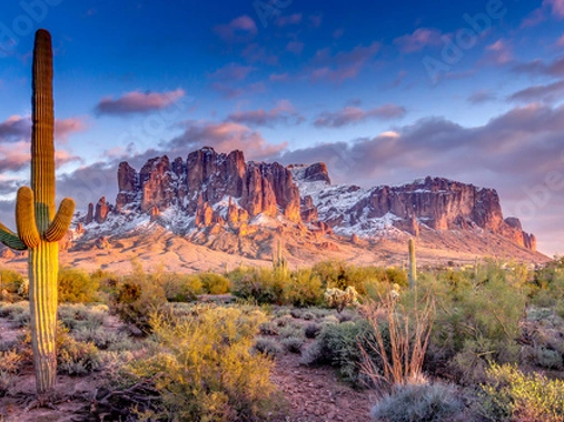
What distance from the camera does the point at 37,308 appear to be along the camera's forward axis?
6.22 metres

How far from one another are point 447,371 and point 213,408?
443 centimetres

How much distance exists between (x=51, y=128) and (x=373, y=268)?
877 inches

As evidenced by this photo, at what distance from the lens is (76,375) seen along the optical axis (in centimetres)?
726

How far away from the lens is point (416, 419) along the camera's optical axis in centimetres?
476

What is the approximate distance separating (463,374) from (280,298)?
1269 cm

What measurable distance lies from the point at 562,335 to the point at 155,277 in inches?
453

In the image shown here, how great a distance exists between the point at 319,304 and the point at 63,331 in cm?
1136

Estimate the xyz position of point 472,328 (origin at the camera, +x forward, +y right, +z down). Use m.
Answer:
(7.39, 3.41, 2.11)

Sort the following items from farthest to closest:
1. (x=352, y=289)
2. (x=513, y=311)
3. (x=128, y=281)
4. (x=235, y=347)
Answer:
1. (x=352, y=289)
2. (x=128, y=281)
3. (x=513, y=311)
4. (x=235, y=347)

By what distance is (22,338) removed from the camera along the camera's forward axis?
887 centimetres

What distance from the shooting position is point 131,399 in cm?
536

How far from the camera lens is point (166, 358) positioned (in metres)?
5.20

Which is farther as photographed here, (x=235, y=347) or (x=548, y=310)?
(x=548, y=310)

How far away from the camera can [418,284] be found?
9.43m

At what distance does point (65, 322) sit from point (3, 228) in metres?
5.67

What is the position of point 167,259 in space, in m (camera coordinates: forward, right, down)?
(75.09, -20.04, 8.53)

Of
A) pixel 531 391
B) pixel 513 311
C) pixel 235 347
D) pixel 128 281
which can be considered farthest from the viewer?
pixel 128 281

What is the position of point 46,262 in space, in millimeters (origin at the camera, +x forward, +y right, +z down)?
(6254, -3393, 749)

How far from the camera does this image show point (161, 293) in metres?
12.0

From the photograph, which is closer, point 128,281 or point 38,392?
point 38,392

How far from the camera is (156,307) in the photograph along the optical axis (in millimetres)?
11056

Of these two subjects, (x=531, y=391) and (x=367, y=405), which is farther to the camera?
(x=367, y=405)
